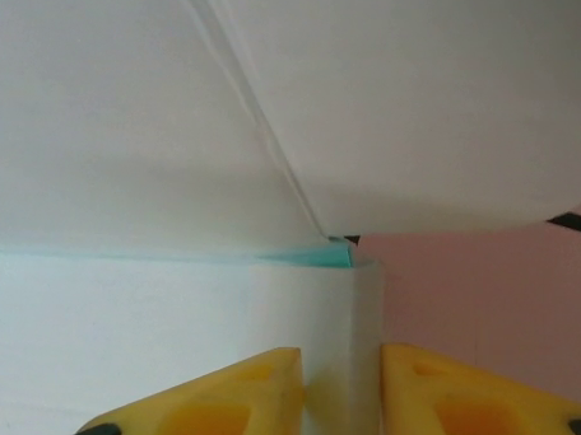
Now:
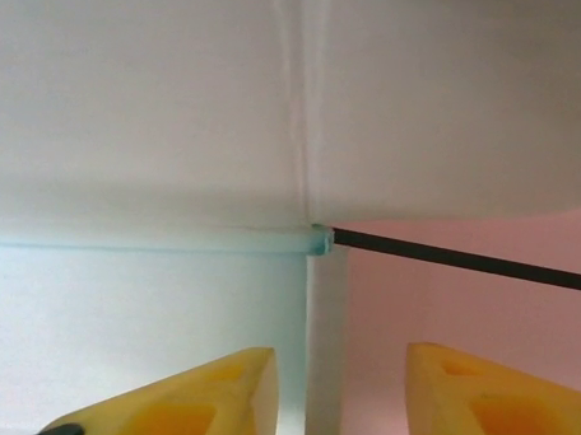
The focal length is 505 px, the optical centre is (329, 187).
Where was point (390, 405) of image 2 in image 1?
[437, 338]
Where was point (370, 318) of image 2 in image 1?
[427, 253]
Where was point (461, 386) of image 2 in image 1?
on the gripper
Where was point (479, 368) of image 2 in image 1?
on the gripper
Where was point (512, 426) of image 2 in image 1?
on the gripper
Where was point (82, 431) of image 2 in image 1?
on the gripper
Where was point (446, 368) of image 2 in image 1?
on the gripper
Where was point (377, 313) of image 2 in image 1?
[435, 250]
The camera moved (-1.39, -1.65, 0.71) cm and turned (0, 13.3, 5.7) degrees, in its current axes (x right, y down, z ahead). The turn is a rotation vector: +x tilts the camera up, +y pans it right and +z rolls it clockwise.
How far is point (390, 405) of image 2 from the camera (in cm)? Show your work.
Same point in image 1: (437, 338)
Lens distortion: small
With the camera's turn undone = (437, 338) rotated by (0, -13.3, -5.7) degrees = (332, 329)
Disparity in y = 329 - 405 = -76 px
Pixels from centre = 329 - 187 = 142 px
Depth = (focal length × move down - pixels from centre × move ahead) / disparity = (505 × (-1.65) - 142 × 0.71) / (-76) = (-833.25 - 100.82) / (-76) = -934.07 / (-76) = 12.3 cm
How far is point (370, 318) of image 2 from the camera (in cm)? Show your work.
Same point in image 1: (427, 253)
Lens distortion: small
With the camera's turn undone = (427, 253) rotated by (0, -13.3, -5.7) degrees = (315, 248)
Disparity in y = 248 - 318 = -70 px
Pixels from centre = 248 - 187 = 61 px
Depth = (focal length × move down - pixels from centre × move ahead) / disparity = (505 × (-1.65) - 61 × 0.71) / (-70) = (-833.25 - 43.31) / (-70) = -876.56 / (-70) = 12.5 cm
